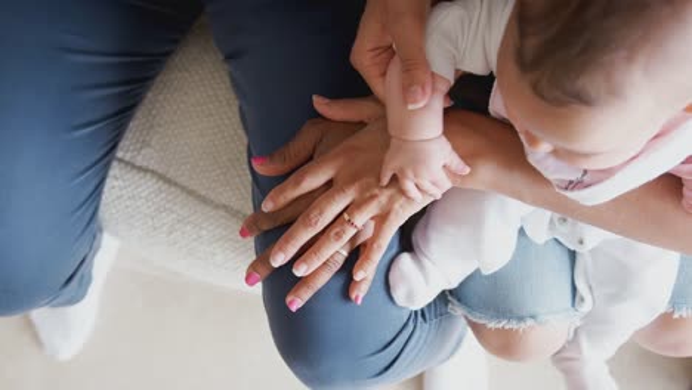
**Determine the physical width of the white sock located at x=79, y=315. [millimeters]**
76 millimeters

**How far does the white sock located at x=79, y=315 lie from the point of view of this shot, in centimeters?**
159.5 centimeters

